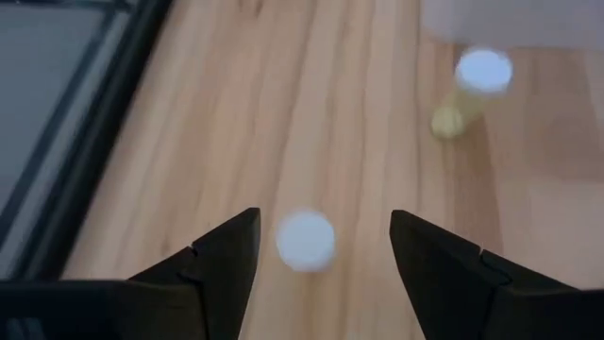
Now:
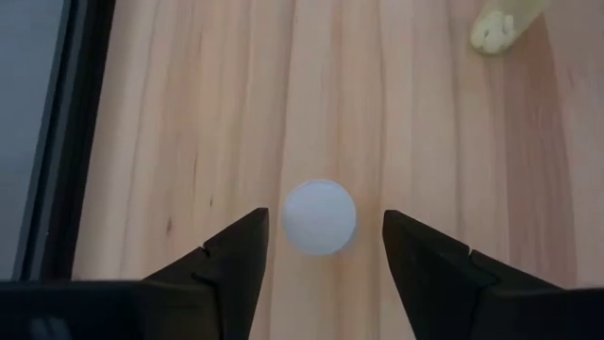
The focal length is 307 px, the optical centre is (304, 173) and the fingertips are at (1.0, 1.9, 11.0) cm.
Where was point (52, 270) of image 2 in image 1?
[46, 271]
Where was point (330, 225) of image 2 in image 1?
[315, 244]
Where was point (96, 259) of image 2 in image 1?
[90, 264]
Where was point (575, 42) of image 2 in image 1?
[504, 139]
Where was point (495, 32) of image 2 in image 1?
[448, 122]
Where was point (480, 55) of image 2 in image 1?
[438, 139]
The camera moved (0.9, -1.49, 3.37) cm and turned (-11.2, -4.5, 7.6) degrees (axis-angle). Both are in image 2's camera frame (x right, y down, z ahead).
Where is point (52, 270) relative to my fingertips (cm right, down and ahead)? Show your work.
Same point in image 1: (46, 271)
Lens distortion: small
Without the rotation = (46, 271) rotated by (11.2, 4.5, -7.6) degrees = (105, 232)
Shift in x = 105 − 52 = 53 px
Pixels from centre = 105 − 304 = -199 px
Depth = (focal length × move right − pixels from centre × move ahead) ÷ shift = (307 × 0.9 − (-199) × 3.37) ÷ 53 = (276.3 − (-670.63)) ÷ 53 = 946.93 ÷ 53 = 17.9 cm
Right of the camera ≈ -14.9 cm
Down from the camera ≈ 5.8 cm
From the fingertips = (right, down, depth) − fingertips = (-14.9, 5.8, 17.9) − (1.0, 1.9, 11.0) = (-15.9, 3.9, 6.9) cm
Between the fingers? no
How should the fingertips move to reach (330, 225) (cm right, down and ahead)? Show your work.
Same point in image 1: (315, 244)
Lens distortion: small
Without the rotation = (315, 244) rotated by (11.2, 4.5, -7.6) degrees = (344, 180)
Shift in y = 180 − 225 = -45 px
Pixels from centre = 180 − 173 = 7 px
Depth = (focal length × move down − pixels from centre × move ahead) ÷ shift = (307 × (-1.49) − 7 × 3.37) ÷ (-45) = (-457.43 − 23.59) ÷ (-45) = -481.02 ÷ (-45) = 10.7 cm
Right of the camera = (x − centre x) × depth ÷ focal length = (330 − 304) × 10.7 ÷ 307 = 0.9 cm
Down from the camera = (y − centre y) × depth ÷ focal length = (225 − 173) × 10.7 ÷ 307 = 1.8 cm
From the fingertips = (right, down, depth) − fingertips = (0.9, 1.8, 10.7) − (1.0, 1.9, 11.0) = (-0.1, -0.1, -0.3) cm
Between the fingers? yes
